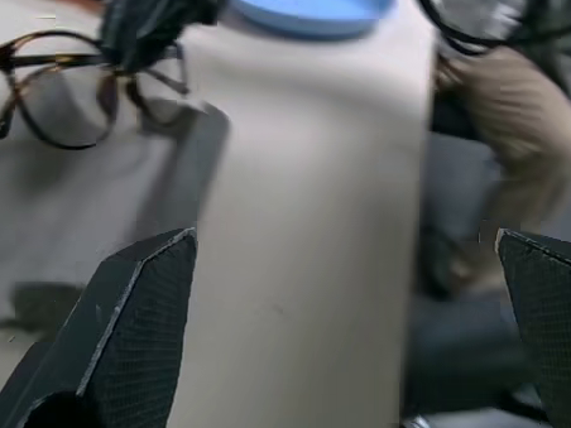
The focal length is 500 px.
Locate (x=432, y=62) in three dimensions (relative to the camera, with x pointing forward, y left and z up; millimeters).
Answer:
(481, -143, 149)

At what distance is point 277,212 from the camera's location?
282 mm

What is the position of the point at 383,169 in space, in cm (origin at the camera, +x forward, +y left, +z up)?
(32.9, -6.4, 2.9)

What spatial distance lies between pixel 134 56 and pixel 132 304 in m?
0.195

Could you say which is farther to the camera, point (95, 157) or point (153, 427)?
point (95, 157)

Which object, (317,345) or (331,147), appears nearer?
(317,345)

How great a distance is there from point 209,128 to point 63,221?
91 millimetres

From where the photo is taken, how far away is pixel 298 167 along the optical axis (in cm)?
31.7

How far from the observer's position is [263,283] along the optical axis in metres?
0.240

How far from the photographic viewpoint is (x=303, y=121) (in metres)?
0.360

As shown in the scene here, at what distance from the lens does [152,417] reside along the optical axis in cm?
7.5

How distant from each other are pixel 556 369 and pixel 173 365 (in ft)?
0.208

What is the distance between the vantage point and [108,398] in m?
0.062

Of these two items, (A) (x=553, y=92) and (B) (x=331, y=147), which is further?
(A) (x=553, y=92)

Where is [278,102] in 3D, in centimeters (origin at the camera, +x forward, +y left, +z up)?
(37.6, 0.6, 8.4)

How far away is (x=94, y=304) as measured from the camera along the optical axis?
2.69 inches

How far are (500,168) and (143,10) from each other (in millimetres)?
915

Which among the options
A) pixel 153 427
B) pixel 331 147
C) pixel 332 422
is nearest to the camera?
pixel 153 427

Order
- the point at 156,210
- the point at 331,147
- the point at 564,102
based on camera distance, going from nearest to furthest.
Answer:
the point at 156,210, the point at 331,147, the point at 564,102

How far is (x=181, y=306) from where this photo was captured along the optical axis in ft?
0.307

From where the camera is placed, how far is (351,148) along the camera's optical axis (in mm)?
343

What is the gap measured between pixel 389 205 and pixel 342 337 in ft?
0.348

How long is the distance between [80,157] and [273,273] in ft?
0.458
